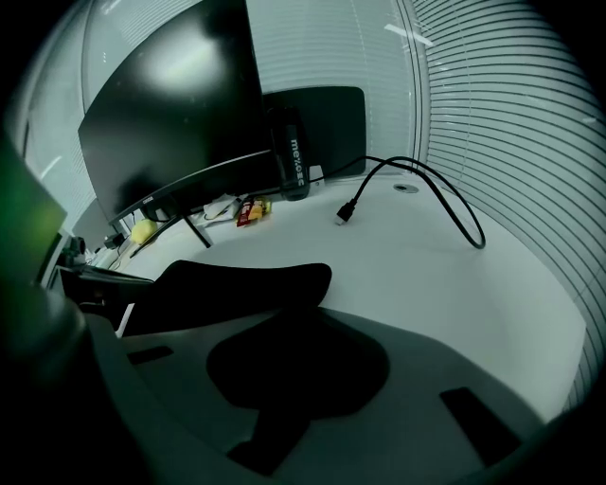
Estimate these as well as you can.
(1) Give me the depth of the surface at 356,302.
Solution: About 12.4 cm.
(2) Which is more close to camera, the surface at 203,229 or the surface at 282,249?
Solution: The surface at 282,249.
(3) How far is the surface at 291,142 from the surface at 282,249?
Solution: About 19.5 cm.
